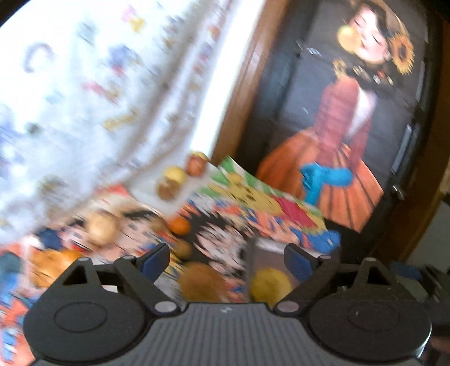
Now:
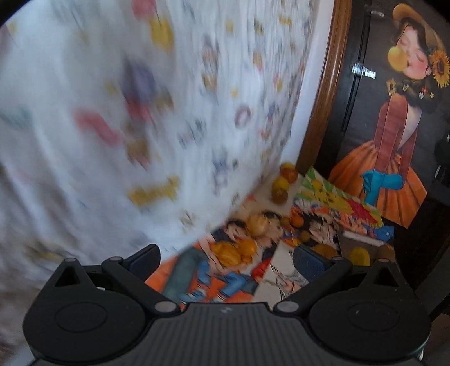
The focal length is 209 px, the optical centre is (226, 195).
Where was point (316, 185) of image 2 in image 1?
[233, 179]
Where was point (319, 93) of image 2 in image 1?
[241, 66]
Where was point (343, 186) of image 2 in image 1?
[276, 182]
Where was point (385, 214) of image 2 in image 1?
[331, 215]
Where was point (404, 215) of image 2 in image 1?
[354, 216]
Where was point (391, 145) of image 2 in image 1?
[337, 134]
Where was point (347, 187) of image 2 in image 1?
[281, 184]
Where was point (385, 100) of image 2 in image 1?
[330, 82]
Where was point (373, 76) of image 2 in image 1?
[317, 55]
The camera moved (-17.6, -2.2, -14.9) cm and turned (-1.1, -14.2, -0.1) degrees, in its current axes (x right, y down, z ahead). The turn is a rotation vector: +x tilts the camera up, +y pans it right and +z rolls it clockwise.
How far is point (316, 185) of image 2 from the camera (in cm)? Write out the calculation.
Match in image 1: (233, 179)
Lens distortion: too large to triangulate
Estimated depth ≈ 77.4 cm
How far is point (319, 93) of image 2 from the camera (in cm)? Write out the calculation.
Match in image 1: (241, 66)
Lens distortion: too large to triangulate
Estimated depth ≈ 67.7 cm
